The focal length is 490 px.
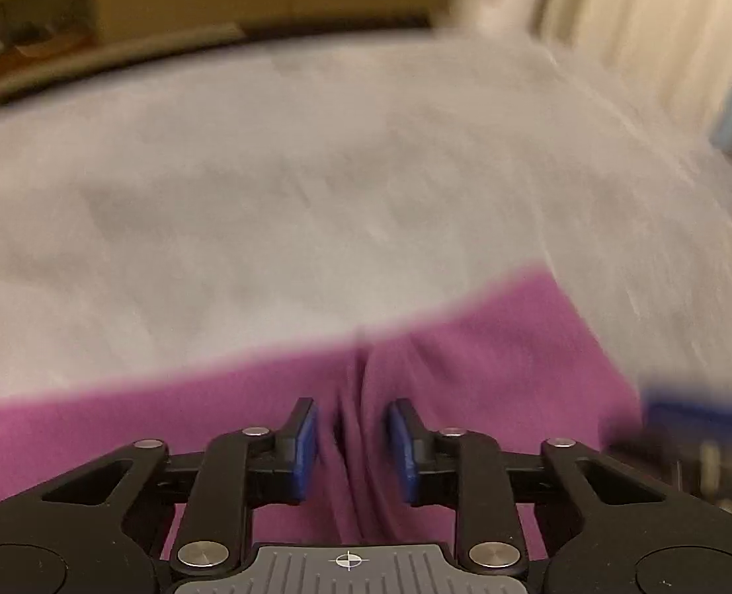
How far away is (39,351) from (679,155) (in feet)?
1.83

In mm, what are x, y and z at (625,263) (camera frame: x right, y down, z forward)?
(169, -22, 290)

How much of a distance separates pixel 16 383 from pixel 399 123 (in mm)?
316

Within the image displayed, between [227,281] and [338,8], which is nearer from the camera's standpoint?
[227,281]

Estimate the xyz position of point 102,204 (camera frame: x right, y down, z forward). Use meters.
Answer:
(-0.164, -0.058, 0.275)

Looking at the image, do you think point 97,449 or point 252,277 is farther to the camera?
point 252,277

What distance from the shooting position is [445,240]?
28.2 cm

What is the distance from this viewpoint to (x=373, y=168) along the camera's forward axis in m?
0.32

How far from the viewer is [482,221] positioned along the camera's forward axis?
29.9 centimetres

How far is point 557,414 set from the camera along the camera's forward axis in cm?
17.5

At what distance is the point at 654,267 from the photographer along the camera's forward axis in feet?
0.96

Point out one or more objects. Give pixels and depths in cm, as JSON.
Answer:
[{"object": "grey table", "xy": [212, 201], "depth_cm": 28.5}]

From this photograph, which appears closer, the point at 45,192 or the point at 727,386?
the point at 727,386

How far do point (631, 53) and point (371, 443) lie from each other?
190.9 cm

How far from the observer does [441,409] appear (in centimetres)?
16.7

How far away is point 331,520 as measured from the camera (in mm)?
141

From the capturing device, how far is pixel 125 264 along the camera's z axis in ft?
0.80

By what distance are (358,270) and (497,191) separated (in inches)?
4.98
